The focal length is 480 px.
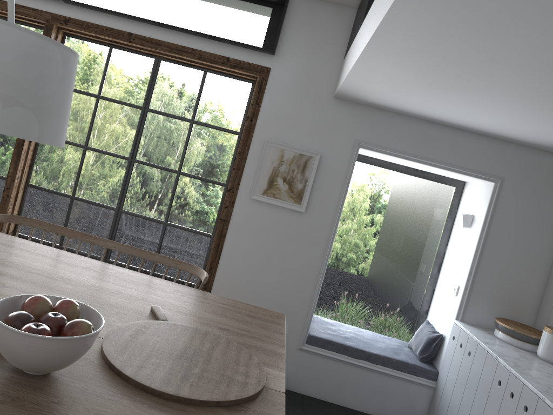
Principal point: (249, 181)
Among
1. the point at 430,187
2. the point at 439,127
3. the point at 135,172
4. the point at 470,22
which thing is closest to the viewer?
the point at 470,22

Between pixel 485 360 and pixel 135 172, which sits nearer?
pixel 485 360

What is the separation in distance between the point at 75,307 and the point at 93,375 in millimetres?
210

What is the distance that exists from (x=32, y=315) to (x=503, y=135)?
3243 millimetres

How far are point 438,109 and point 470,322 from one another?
167 cm

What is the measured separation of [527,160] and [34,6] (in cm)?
403

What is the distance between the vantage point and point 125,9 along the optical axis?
12.8 ft

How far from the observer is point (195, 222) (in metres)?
3.92

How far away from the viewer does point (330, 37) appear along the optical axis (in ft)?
12.0

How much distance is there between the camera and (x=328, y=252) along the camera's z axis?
3.70 m

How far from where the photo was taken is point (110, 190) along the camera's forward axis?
397 centimetres

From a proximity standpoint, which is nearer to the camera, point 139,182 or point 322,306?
point 139,182

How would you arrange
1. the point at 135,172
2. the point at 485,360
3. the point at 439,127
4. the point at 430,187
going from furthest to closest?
the point at 430,187, the point at 135,172, the point at 439,127, the point at 485,360

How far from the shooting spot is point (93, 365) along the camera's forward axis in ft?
4.95

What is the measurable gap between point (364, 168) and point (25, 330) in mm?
3426

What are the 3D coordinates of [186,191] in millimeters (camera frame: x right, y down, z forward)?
(-517, 79, 3920)

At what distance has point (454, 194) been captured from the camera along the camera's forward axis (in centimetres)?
419

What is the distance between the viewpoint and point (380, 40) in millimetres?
2062

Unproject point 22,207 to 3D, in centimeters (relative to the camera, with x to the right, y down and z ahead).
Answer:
(-191, 21, 403)

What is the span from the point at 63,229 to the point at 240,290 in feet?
4.75

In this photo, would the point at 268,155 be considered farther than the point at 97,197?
No

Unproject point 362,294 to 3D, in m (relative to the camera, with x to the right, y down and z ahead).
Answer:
(1.02, 1.01, 4.27)

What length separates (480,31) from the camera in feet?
5.52
